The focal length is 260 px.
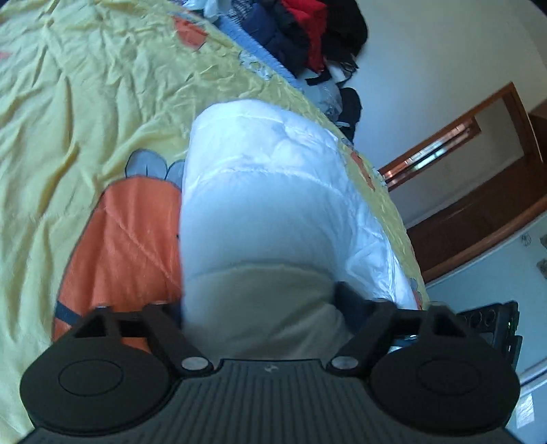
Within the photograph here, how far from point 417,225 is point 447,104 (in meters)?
1.363

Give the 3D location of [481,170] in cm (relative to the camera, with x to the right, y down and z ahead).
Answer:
(261.9, -69.9, 232.8)

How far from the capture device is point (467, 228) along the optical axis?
192.3cm

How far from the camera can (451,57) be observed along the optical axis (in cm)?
136.4

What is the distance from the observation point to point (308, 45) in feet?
3.926

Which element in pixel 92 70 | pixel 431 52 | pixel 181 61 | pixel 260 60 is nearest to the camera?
pixel 92 70

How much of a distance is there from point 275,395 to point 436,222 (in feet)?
9.391

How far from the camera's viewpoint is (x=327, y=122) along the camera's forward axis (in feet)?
2.190

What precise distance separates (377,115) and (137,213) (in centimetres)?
213.2

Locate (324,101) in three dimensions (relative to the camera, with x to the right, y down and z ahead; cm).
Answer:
(34.8, -81.1, 149.7)

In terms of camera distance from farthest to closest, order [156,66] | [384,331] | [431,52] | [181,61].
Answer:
[431,52] → [181,61] → [156,66] → [384,331]

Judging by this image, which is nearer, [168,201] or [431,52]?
[168,201]

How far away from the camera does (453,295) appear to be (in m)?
1.111

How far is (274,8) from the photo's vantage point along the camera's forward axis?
1048mm

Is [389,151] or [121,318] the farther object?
[389,151]

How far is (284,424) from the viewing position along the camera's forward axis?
4.0 centimetres

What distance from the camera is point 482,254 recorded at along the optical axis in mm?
1143

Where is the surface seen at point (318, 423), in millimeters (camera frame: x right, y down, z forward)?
(10, 40, 40)

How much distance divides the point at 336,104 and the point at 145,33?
152.7cm

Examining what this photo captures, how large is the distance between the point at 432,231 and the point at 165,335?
2.778 m

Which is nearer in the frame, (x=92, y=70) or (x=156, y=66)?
(x=92, y=70)

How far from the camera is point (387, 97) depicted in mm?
1715

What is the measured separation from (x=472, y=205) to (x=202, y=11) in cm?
278.2
